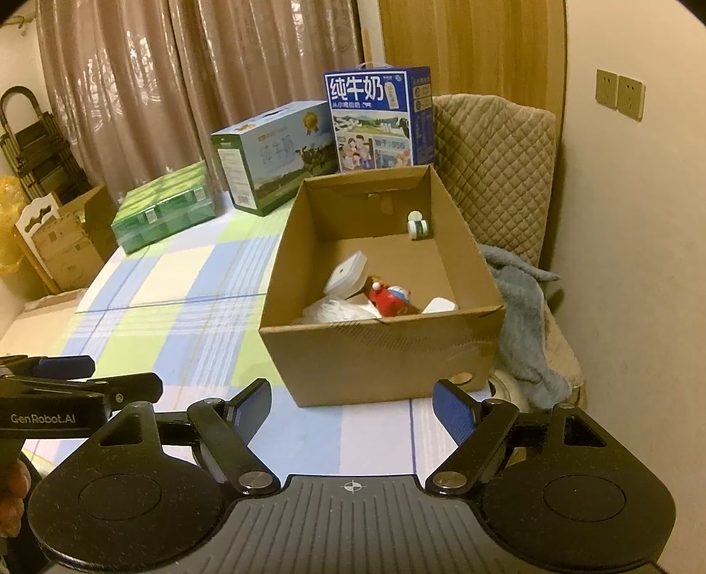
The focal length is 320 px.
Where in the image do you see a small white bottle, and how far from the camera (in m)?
(417, 224), 0.547 m

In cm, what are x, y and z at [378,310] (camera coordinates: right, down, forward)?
(3.4, 0.6, 42.1)

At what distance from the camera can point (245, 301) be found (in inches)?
20.20

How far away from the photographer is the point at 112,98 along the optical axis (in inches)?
46.59

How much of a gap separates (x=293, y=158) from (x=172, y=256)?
35.4cm

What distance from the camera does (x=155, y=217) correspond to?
0.673m

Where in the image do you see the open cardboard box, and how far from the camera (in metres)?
[380, 353], 0.291 metres

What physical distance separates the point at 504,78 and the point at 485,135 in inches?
6.94

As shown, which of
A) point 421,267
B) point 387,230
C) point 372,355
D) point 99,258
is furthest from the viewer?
point 99,258

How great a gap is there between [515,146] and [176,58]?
1560mm

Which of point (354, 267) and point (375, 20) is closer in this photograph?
point (354, 267)

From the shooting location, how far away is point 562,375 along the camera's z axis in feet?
2.041

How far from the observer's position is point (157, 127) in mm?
1371

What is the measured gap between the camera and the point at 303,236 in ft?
1.575

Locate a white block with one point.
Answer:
(439, 306)

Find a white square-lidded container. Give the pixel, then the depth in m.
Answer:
(349,274), 0.435 m

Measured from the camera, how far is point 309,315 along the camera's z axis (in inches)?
17.30

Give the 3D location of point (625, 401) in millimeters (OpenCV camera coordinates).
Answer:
(668, 233, 579)

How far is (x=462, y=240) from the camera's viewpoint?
1.223ft

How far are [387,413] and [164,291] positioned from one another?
480mm

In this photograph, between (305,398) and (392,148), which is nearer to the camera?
(305,398)
